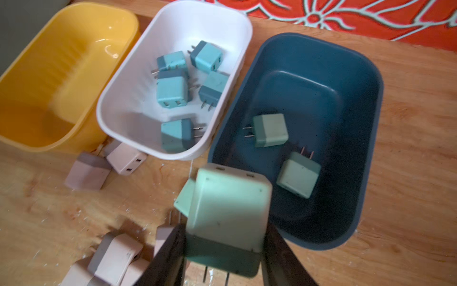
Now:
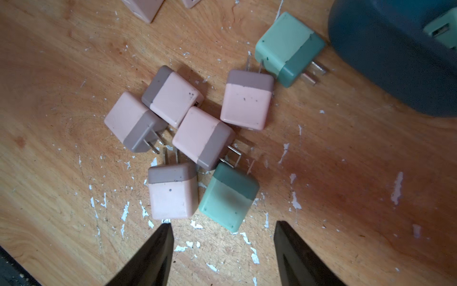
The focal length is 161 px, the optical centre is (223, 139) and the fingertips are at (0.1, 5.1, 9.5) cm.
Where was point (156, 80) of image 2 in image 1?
[100, 248]
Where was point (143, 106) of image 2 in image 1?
[88, 275]
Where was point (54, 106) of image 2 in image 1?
out of view
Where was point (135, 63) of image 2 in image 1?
[86, 225]
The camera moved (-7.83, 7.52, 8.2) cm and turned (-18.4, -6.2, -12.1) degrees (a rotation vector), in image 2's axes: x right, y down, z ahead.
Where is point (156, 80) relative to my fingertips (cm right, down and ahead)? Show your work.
Same point in image 1: (100, 248)
Lens distortion: small, but non-square pixels can throw off triangulation
Estimated depth ≈ 15.5 cm
Right of the camera ≈ -6.4 cm
Down from the camera ≈ -5.3 cm
From the fingertips = (right, down, depth) − fingertips = (-6.4, -5.3, 15.5) − (0.1, 5.1, 9.5) = (-6.5, -10.4, 6.0) cm
Between the fingers? no
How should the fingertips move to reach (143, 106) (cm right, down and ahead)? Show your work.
Same point in image 1: (88, 275)
Lens distortion: small, but non-square pixels can throw off triangulation
Estimated depth ≈ 15.8 cm
Right of the camera ≈ -7.9 cm
Down from the camera ≈ -3.0 cm
From the fingertips = (right, down, depth) − fingertips = (-7.9, -3.0, 15.8) − (0.1, 5.1, 9.5) = (-8.0, -8.1, 6.3) cm
Between the fingers? no
